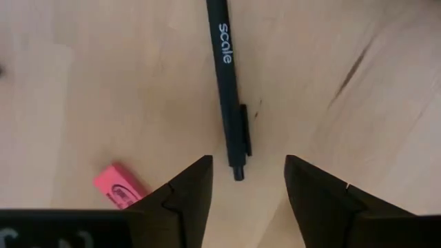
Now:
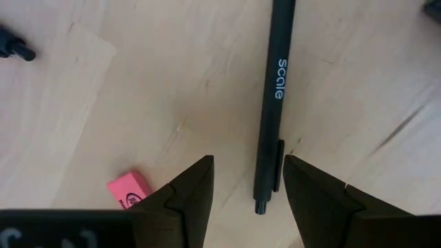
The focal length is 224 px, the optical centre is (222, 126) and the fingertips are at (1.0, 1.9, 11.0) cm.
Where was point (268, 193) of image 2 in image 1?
[242, 158]
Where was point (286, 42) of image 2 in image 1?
[222, 4]
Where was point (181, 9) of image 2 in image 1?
out of view
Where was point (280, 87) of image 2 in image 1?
[226, 51]
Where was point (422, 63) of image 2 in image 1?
out of view
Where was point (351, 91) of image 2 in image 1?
[298, 43]
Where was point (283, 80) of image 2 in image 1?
[228, 44]
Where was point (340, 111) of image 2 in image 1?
[292, 66]
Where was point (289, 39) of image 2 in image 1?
[225, 1]
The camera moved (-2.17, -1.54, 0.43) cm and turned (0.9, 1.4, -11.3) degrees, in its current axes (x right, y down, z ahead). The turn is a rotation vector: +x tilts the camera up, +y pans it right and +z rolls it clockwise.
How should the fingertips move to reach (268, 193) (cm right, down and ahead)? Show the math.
Same point in image 1: (242, 158)
Lens distortion: small
With the camera's turn undone = (242, 158) rotated by (-0.9, -1.4, 11.3) degrees = (230, 164)
Parallax in x = 230 - 268 = -38 px
Pixels from centre = 230 - 222 = 8 px
Depth = (focal length * move right - pixels from centre * move ahead) / parallax = (224 * (-2.17) - 8 * 0.43) / (-38) = (-486.08 - 3.44) / (-38) = -489.52 / (-38) = 12.9 cm
Right of the camera = (x - centre x) * depth / focal length = (268 - 222) * 12.9 / 224 = 2.6 cm
Down from the camera = (y - centre y) * depth / focal length = (193 - 126) * 12.9 / 224 = 3.9 cm
Offset = (right, down, depth) - fingertips = (2.6, 3.9, 12.9) - (1.0, 1.9, 11.0) = (1.6, 2.0, 1.9) cm
If I closed now, would that point be between the fingertips? no
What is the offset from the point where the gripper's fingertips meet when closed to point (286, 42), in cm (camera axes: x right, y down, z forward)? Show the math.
Same point in image 1: (222, 4)
Lens distortion: small
With the camera's turn undone = (222, 4) rotated by (-0.9, -1.4, 11.3) degrees = (240, 10)
Parallax in x = 240 - 286 = -46 px
Pixels from centre = 240 - 222 = 18 px
Depth = (focal length * move right - pixels from centre * move ahead) / parallax = (224 * (-2.17) - 18 * 0.43) / (-46) = (-486.08 - 7.74) / (-46) = -493.82 / (-46) = 10.7 cm
Right of the camera = (x - centre x) * depth / focal length = (286 - 222) * 10.7 / 224 = 3.1 cm
Down from the camera = (y - centre y) * depth / focal length = (42 - 126) * 10.7 / 224 = -4.0 cm
Offset = (right, down, depth) - fingertips = (3.1, -4.0, 10.7) - (1.0, 1.9, 11.0) = (2.1, -5.9, -0.3) cm
If I closed now, would that point be between the fingertips? no
